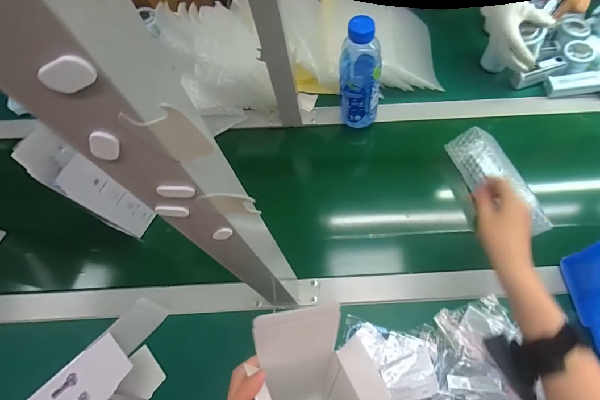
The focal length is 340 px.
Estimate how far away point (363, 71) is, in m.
0.544
